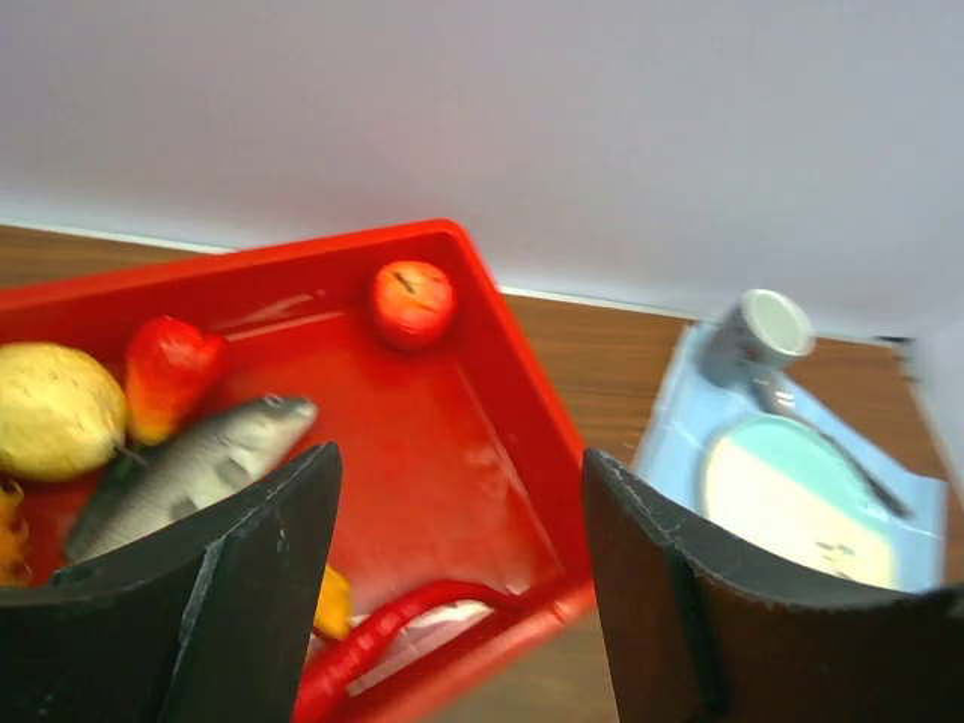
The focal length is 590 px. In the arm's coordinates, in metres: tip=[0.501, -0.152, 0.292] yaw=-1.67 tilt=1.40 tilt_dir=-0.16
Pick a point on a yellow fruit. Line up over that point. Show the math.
Yellow fruit: pixel (62, 402)
Where the gripper would land: (333, 612)
Error right in the picture ≈ -0.156 m
Error up in the picture ≈ 0.087 m
Picture right, in the arm's axes = (cos(yaw), sin(yaw)) = (cos(-1.67), sin(-1.67)) = (-0.099, -0.995)
Picture up, in the arm's axes = (-sin(yaw), cos(yaw)) = (0.995, -0.099)
Move = error right × picture right + error up × picture up = -0.156 × (-0.099, -0.995) + 0.087 × (0.995, -0.099) = (0.102, 0.147) m
New position = tip + move = (0.501, -0.152) + (0.102, 0.147) = (0.603, -0.005) m
Length of the move = √(0.102² + 0.147²) = 0.179 m
Lined up before moving (within 0.02 m)? 0.179 ≥ 0.02, so no
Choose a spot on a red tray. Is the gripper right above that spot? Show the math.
Red tray: pixel (457, 437)
Where the gripper would land: (333, 612)
Error right in the picture ≈ 0.078 m
Error up in the picture ≈ 0.132 m
Picture right, in the arm's axes = (cos(yaw), sin(yaw)) = (cos(-1.67), sin(-1.67)) = (-0.099, -0.995)
Picture up, in the arm's axes = (-sin(yaw), cos(yaw)) = (0.995, -0.099)
Move = error right × picture right + error up × picture up = 0.078 × (-0.099, -0.995) + 0.132 × (0.995, -0.099) = (0.124, -0.091) m
New position = tip + move = (0.501, -0.152) + (0.124, -0.091) = (0.625, -0.243) m
Length of the move = √(0.124² + (-0.091)²) = 0.154 m
Lined up (within 0.02 m)? 0.154 ≥ 0.02, so no
